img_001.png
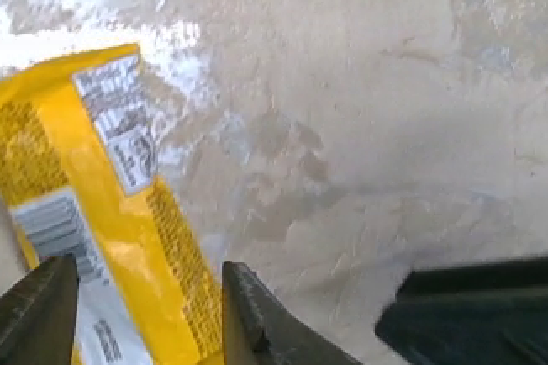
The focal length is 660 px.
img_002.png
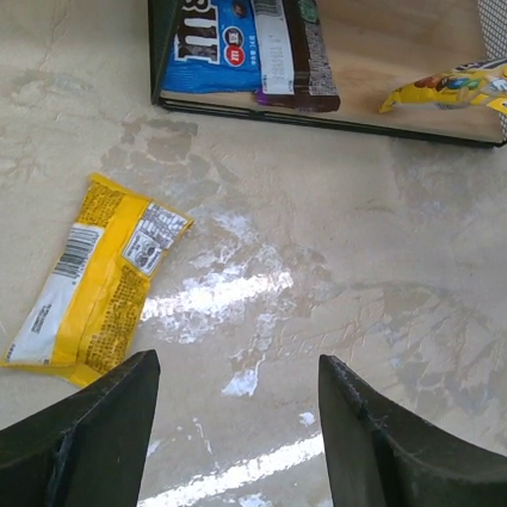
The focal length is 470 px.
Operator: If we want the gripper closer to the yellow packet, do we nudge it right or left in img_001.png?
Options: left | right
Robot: left
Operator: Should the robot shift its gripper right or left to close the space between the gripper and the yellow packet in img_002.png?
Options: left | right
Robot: left
